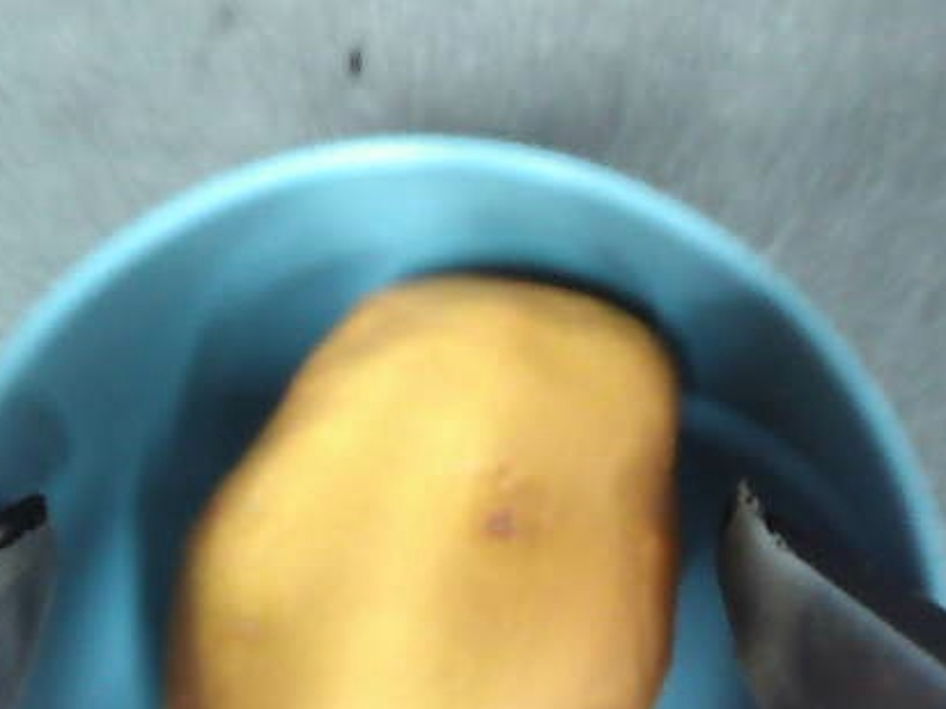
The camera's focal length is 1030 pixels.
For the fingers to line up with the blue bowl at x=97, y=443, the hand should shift 3.9 cm left.
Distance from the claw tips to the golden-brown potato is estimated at 1.8 cm.
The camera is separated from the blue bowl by 14.1 cm.
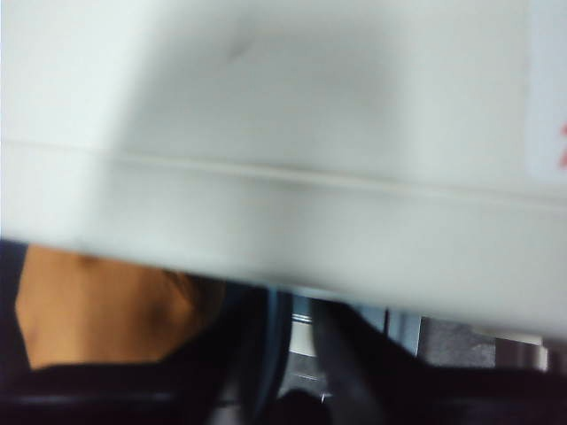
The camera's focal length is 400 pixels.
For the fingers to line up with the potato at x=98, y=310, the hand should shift 5.4 cm left.
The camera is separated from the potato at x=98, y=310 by 11.2 cm.
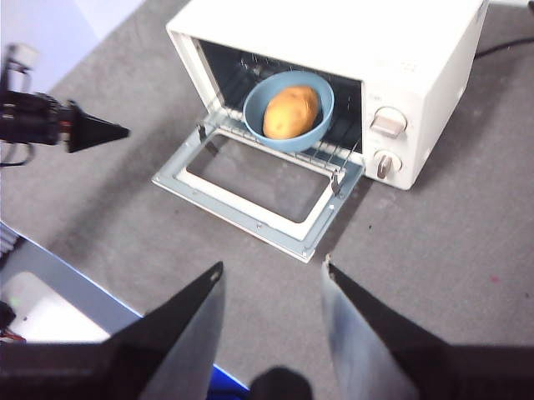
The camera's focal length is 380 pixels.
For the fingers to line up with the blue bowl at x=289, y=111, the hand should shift 2.1 cm right.
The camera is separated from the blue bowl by 47.6 cm.
